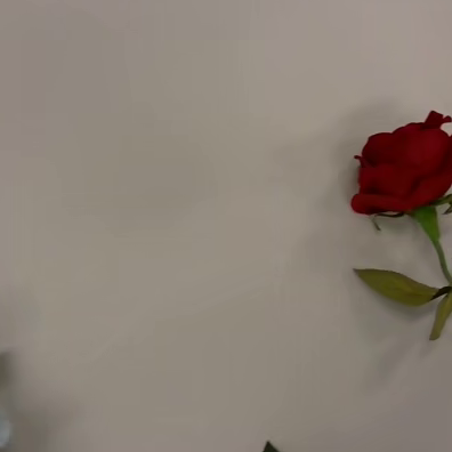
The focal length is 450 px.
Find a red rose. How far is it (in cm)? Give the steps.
Location: (411, 166)
Opposite edges: (395, 130), (424, 204)
Apparent size = sqrt((424 - 395)**2 + (204 - 130)**2) = 79 px
True size ~ 5.7 cm
Depth = focal length * true size / apparent size = 450 * 5.7 / 79 = 32.5 cm
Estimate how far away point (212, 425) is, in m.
0.316
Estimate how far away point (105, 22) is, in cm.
35.2
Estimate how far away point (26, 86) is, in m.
0.332
